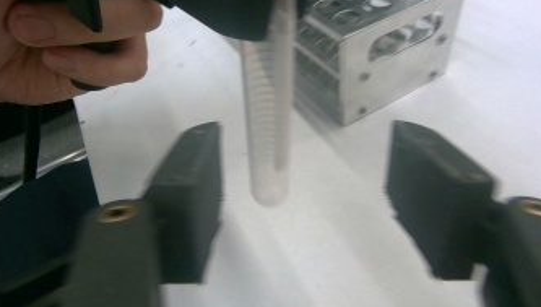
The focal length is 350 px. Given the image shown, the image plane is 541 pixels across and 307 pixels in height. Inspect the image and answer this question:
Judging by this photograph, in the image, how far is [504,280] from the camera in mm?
66

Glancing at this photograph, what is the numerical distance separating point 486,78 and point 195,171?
0.273 m

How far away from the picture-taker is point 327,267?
7.52 inches

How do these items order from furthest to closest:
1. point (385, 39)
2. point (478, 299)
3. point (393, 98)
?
1. point (393, 98)
2. point (385, 39)
3. point (478, 299)

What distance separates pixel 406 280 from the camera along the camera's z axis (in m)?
0.179

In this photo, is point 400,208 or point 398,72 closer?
point 400,208

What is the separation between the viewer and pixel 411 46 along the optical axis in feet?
0.799

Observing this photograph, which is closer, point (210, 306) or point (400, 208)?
point (400, 208)

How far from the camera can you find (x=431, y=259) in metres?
0.085

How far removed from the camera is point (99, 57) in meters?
0.170

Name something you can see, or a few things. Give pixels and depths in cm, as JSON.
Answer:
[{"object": "metal rack", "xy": [376, 31], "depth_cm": 21.8}]

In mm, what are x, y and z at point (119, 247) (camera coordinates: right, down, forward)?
(-27, 17, 63)

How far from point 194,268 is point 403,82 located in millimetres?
229

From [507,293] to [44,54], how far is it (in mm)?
191

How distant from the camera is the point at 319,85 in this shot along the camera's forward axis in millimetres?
269

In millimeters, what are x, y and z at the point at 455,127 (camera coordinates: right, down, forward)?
(130, -18, 243)

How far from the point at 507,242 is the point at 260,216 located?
0.540ft

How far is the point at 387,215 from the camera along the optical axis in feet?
0.677
